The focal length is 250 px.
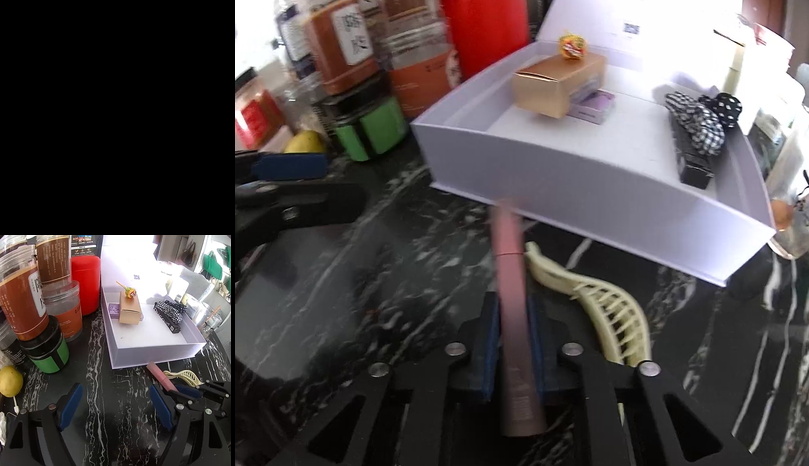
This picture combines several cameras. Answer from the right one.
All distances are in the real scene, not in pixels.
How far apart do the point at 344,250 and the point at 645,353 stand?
203 mm

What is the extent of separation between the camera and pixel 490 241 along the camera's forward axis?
0.155 metres

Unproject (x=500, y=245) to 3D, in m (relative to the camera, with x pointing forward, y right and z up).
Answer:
(0.136, -0.012, -0.007)

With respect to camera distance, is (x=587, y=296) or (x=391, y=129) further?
(x=391, y=129)

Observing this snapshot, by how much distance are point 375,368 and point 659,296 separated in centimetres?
14.1

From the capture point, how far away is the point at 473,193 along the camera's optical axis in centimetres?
17.2

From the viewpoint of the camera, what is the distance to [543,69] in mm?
178

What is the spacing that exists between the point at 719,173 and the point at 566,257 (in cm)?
15.6

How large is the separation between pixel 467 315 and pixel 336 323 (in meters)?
0.094

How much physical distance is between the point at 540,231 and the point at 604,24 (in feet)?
0.898

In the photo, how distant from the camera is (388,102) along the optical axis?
190 mm

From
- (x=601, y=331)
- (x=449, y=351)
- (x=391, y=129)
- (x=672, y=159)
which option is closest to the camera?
(x=449, y=351)

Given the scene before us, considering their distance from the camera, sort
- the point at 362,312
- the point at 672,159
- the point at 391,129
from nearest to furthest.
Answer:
1. the point at 362,312
2. the point at 672,159
3. the point at 391,129

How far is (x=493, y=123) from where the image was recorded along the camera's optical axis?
0.738 feet

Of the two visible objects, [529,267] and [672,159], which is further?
[672,159]

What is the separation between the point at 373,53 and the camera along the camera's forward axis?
0.550 feet

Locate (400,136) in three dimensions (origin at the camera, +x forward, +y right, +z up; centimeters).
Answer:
(22.1, -12.3, 9.8)

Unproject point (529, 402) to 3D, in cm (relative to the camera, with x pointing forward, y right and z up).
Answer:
(9.0, 0.4, -7.2)

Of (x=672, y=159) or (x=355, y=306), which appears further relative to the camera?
(x=672, y=159)

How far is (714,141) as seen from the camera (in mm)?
141

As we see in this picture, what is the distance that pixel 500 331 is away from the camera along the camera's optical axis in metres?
0.107

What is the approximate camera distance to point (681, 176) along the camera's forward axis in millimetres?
167

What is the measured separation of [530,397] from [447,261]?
92 mm
